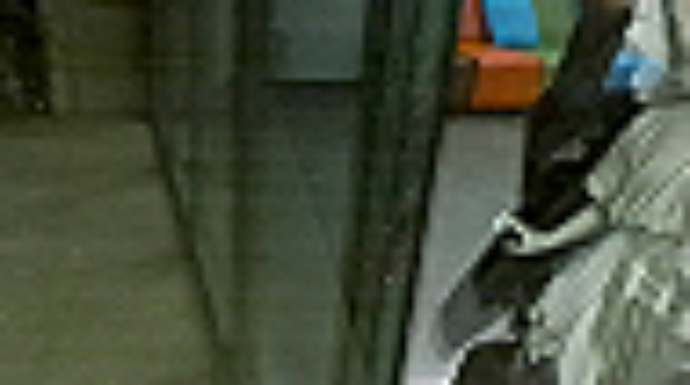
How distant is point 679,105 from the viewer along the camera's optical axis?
1.21 meters

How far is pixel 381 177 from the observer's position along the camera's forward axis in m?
0.73

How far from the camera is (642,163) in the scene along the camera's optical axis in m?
1.17

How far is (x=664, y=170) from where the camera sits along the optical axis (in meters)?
1.13

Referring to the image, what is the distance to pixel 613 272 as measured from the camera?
3.878ft

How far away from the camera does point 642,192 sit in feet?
3.75

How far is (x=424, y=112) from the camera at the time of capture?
66.7cm

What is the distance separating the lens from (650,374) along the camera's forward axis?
1.16m

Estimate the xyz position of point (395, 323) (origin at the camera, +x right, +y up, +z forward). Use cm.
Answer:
(6.4, -16.5, 81.4)

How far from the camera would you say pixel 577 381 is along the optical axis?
1.18 m

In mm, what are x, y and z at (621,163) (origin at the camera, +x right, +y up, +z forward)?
(515, 55, 1201)
